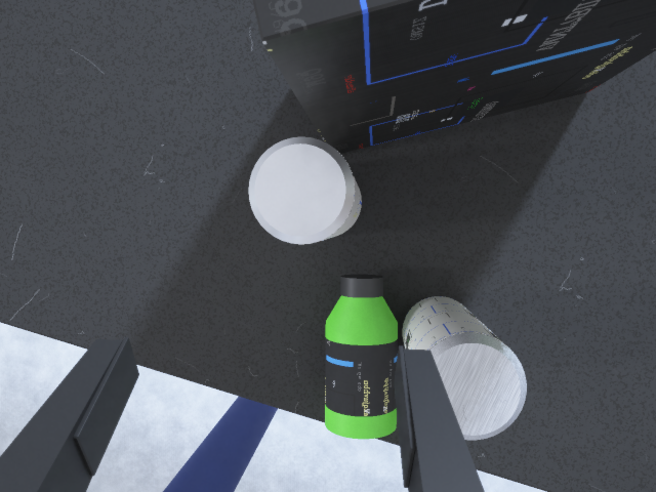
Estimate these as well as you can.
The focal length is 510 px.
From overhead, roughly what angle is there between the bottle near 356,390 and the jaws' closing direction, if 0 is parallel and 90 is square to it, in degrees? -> 89
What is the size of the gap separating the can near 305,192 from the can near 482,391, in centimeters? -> 7.4
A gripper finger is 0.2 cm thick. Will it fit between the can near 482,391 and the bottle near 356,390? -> yes
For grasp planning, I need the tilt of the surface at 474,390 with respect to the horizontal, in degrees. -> 0
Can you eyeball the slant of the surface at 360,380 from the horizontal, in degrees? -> 1
